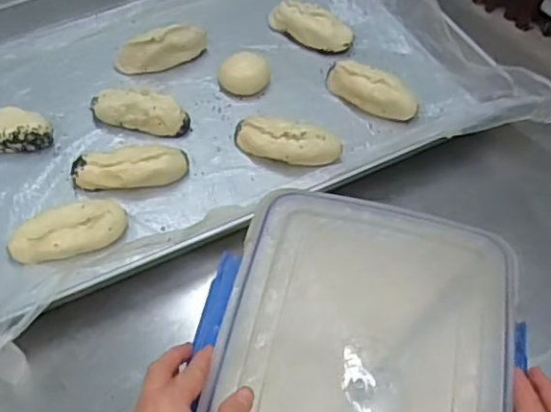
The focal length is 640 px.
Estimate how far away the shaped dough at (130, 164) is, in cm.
66.4
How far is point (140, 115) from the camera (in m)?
0.690
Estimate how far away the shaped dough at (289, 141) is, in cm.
67.3
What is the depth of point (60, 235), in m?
0.611
